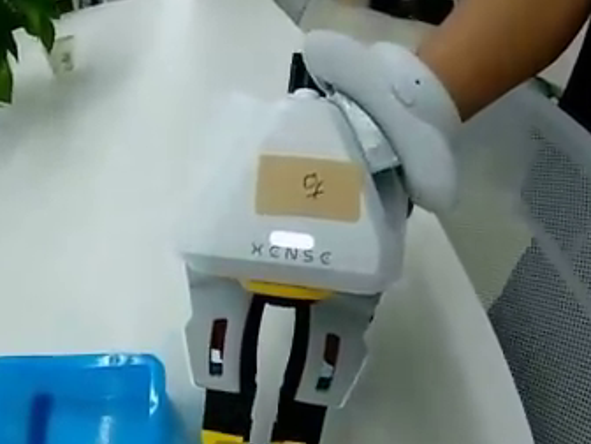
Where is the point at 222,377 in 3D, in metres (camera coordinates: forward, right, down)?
(0.153, -0.032, 0.069)

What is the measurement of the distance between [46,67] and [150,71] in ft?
1.084

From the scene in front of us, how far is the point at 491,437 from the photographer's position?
20.6 centimetres

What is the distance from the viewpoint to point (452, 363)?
0.249 metres

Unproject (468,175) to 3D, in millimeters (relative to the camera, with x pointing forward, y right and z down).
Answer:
(373, 189, -55)

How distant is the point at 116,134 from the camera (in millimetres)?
440

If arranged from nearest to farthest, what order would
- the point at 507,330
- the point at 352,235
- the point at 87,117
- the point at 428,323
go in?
the point at 352,235 → the point at 428,323 → the point at 507,330 → the point at 87,117

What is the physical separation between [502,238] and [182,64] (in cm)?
59.1

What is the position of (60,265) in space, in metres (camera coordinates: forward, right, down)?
(0.282, -0.209, 0.033)

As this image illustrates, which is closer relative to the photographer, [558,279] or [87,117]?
[558,279]

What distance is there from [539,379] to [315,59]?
335 millimetres

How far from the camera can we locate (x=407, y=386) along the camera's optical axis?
234mm

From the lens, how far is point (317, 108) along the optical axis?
0.323 feet

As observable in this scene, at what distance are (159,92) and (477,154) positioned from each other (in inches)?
18.00

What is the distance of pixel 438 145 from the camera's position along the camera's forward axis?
0.296 feet

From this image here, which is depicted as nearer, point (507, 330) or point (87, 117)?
point (507, 330)

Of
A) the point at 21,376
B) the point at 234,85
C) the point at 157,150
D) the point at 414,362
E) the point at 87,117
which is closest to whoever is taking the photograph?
the point at 21,376

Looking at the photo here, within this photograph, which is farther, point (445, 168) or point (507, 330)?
point (507, 330)

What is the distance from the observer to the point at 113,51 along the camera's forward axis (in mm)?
709

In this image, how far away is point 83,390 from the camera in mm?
191

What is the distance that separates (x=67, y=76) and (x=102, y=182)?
0.433 meters

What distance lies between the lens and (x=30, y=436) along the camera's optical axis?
16.9cm

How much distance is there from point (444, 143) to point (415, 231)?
0.270 meters
